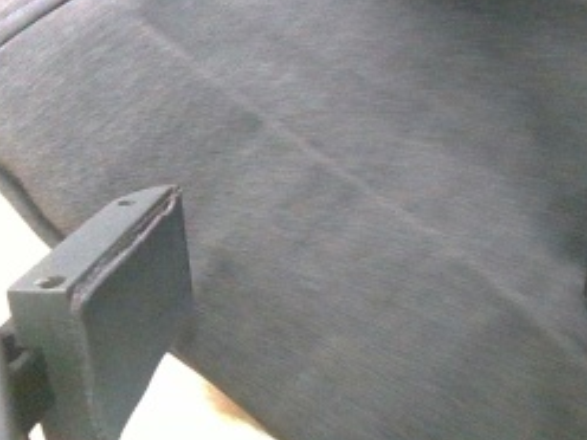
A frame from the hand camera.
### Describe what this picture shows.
A dark grey gripper jaw is at the lower left, in front of a large piece of dark grey fabric with a long crease, lying on a pale surface.

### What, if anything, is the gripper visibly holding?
The gripper isn't visibly holding anything.

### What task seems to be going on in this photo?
handling a piece of fabric

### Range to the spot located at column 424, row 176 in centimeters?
13.7 cm

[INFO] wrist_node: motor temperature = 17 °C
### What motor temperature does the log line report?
The log line reports a motor temperature of 17 °C.

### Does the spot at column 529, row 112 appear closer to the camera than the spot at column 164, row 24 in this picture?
Yes

